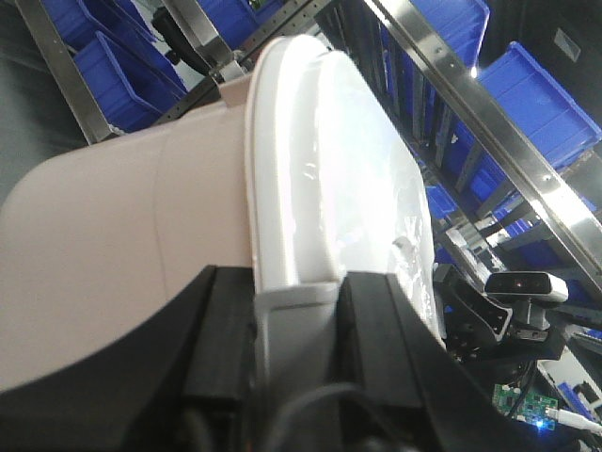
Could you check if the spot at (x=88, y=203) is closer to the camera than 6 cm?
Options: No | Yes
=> No
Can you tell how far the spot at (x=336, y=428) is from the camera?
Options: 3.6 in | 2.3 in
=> 3.6 in
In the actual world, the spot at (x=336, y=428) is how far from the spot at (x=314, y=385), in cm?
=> 1.0 cm
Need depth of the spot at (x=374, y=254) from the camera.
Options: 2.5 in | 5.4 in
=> 5.4 in
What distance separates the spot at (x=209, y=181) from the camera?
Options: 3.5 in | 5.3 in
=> 5.3 in
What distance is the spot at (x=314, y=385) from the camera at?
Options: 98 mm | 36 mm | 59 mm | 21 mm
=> 98 mm
